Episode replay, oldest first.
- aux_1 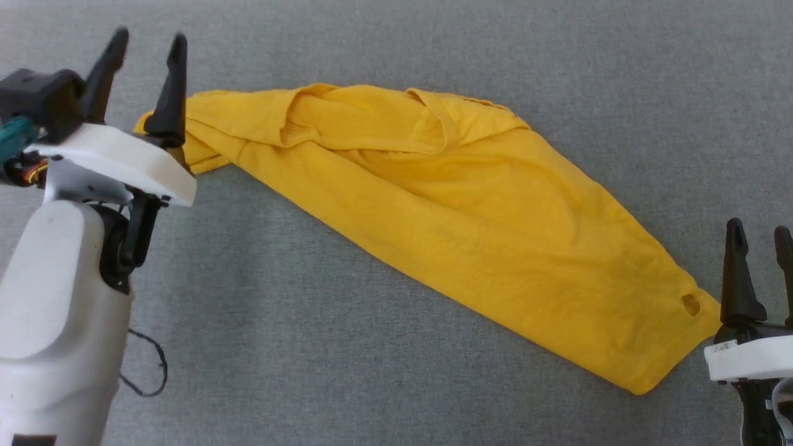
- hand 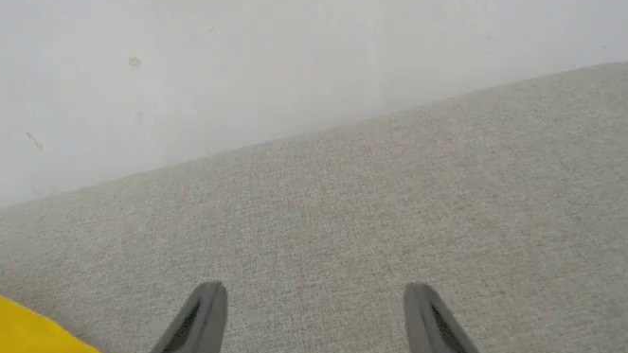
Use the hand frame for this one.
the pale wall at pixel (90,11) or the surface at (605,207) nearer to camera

surface at (605,207)

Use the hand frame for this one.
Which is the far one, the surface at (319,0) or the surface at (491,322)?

surface at (319,0)

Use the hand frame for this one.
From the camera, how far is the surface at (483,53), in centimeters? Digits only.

44.8

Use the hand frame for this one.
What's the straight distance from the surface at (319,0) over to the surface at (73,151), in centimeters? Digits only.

27.4

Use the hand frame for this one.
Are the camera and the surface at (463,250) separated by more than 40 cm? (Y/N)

N.

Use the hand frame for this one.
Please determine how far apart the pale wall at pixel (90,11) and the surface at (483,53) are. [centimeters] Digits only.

34.1

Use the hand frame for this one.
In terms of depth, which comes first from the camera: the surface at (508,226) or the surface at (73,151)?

surface at (508,226)

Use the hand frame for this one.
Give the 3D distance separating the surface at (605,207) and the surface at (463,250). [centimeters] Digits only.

7.3

